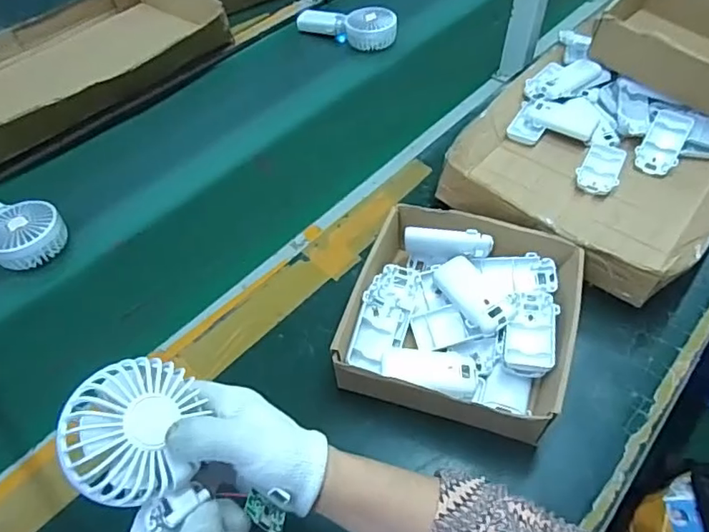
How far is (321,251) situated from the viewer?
65.0cm

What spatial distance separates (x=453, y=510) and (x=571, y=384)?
21.6 centimetres

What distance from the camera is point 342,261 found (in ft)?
2.12

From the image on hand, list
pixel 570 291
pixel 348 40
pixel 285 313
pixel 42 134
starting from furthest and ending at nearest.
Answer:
pixel 348 40
pixel 42 134
pixel 285 313
pixel 570 291

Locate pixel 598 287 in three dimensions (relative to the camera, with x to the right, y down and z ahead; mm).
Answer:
(265, 24, 586)

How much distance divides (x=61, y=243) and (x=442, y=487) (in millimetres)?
538

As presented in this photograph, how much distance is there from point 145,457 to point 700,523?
0.69 meters

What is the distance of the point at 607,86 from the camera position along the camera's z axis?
2.549ft

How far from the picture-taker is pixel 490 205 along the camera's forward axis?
60.9cm

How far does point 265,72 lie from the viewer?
93.5 cm

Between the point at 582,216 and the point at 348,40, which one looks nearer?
the point at 582,216

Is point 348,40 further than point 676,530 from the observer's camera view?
Yes

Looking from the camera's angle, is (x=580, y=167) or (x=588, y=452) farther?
(x=580, y=167)

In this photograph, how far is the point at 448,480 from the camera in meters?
0.39

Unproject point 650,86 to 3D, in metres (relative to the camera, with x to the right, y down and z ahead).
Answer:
(0.413, -0.249, 0.760)

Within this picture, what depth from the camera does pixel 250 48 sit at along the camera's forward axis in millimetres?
973

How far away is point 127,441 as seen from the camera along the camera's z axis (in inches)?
12.31

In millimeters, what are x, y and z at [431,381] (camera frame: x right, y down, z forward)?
(75, 112, 519)

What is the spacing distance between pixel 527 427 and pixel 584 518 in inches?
3.36

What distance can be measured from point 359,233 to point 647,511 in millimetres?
531

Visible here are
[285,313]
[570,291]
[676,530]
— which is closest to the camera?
[570,291]

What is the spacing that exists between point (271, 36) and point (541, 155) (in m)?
0.54

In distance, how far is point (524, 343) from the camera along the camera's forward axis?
0.53m
